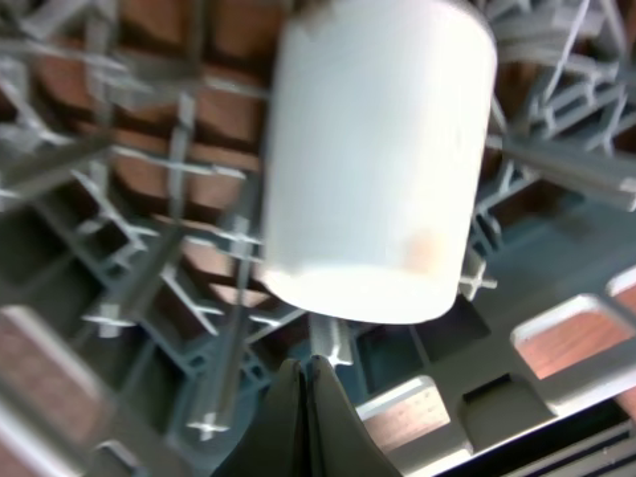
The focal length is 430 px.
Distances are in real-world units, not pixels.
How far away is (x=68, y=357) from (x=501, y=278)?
19.5 cm

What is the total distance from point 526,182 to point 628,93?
0.053 meters

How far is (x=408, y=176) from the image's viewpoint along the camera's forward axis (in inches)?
4.57

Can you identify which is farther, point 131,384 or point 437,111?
point 131,384

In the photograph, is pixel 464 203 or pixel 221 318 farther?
pixel 221 318

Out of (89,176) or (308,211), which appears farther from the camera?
(89,176)

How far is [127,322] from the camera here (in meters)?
0.138

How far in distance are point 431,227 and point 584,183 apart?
0.068m

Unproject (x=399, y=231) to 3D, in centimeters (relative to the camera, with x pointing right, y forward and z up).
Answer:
(2.2, 11.6, 0.2)

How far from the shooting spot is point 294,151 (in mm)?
124

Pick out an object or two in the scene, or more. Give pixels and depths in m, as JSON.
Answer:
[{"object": "white cup", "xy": [374, 158], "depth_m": 0.116}]

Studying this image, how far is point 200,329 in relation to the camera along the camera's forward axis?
24.0 cm

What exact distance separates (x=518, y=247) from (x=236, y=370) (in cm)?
14.5

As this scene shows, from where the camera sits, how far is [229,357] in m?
0.186

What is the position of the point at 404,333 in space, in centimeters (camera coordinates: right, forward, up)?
(4.1, 20.7, -4.5)

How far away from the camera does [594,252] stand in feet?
0.610

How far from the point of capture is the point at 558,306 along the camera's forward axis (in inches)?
6.92

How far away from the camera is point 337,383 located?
3.14 inches
